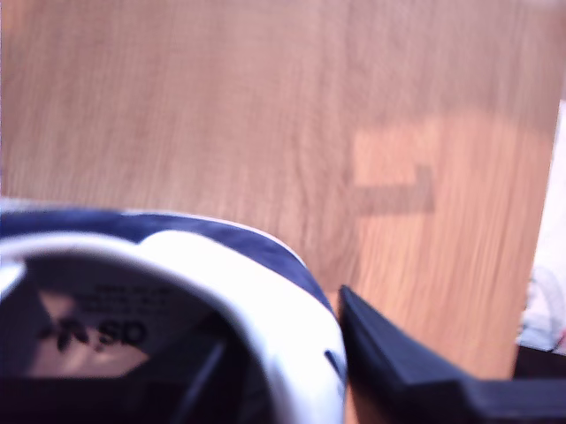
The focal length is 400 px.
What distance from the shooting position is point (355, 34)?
0.183 metres

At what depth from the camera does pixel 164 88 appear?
176 millimetres

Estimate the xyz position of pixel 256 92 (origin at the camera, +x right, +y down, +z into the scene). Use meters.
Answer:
(-0.014, -0.054, 0.180)

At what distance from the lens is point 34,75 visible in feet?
0.564

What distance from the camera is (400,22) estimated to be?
0.607 ft

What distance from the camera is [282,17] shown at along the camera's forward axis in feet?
0.593

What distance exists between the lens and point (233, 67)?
0.587 ft

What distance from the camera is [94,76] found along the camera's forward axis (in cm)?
17.4

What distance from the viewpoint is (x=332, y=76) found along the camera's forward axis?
0.598 feet

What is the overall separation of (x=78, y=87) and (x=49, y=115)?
0.017 meters

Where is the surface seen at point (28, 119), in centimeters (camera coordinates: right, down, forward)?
(-11.0, -3.9, 17.1)

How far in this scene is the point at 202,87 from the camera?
17.8cm

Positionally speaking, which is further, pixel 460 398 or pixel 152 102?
pixel 152 102

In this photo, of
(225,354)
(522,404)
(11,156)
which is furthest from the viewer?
(11,156)

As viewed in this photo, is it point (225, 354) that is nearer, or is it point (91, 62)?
point (225, 354)

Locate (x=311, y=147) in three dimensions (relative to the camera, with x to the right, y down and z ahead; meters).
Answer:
(0.011, -0.029, 0.181)

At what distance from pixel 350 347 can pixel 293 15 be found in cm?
14.5

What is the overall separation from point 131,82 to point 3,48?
5.5cm

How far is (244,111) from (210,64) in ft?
0.084

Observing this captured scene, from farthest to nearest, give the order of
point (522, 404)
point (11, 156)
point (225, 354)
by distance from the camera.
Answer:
point (11, 156) → point (225, 354) → point (522, 404)

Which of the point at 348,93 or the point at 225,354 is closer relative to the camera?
the point at 225,354

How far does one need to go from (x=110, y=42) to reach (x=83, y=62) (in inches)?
0.55

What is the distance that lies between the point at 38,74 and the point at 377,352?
17.5 centimetres
